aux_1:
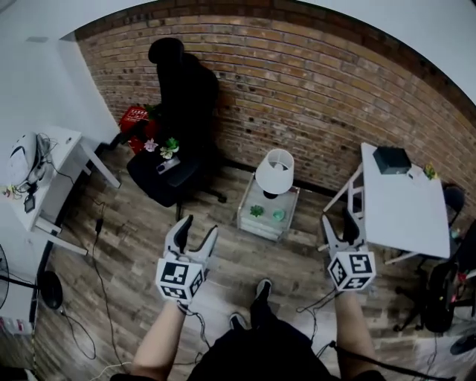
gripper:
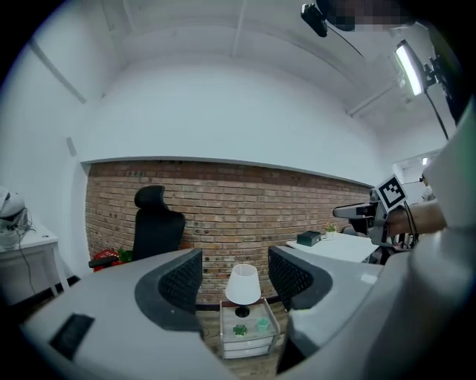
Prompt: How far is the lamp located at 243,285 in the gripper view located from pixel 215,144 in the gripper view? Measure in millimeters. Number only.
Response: 976

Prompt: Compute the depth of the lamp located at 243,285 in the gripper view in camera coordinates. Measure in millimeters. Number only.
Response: 514

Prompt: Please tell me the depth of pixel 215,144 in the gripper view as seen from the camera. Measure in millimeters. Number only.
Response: 850

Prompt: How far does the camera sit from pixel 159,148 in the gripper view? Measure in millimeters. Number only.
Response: 771

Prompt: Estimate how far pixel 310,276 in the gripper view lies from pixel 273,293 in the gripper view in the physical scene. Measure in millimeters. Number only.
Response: 1405

